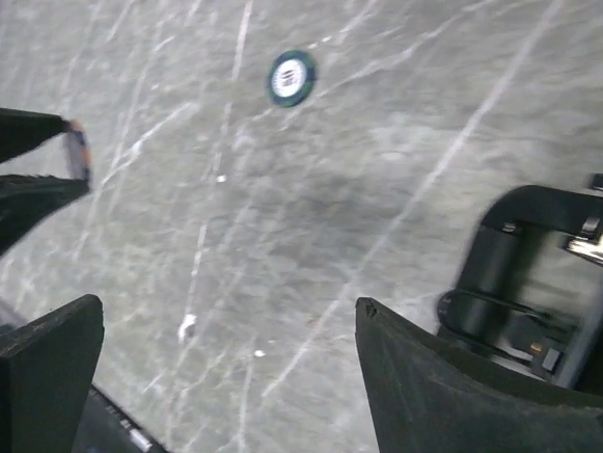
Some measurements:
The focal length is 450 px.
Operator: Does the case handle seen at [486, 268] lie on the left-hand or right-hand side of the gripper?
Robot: Hmm, right.
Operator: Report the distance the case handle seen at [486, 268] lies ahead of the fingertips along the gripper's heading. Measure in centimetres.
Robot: 5.6 centimeters in the pointing direction.
